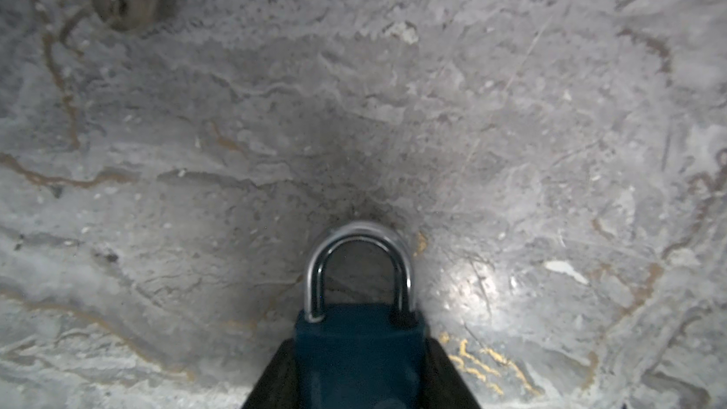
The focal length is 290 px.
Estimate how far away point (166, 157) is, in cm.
8.4
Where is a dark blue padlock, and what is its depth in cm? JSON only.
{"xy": [358, 343], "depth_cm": 8.0}
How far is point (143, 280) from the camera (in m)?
0.092
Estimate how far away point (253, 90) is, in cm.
8.0
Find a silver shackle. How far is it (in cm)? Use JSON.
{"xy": [358, 231], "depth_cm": 8.3}
